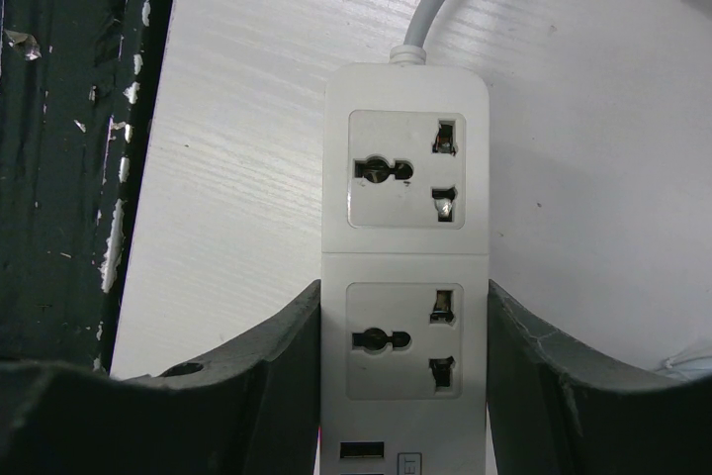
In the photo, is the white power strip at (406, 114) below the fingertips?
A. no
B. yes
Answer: A. no
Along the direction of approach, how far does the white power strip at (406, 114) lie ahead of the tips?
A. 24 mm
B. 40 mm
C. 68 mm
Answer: A. 24 mm
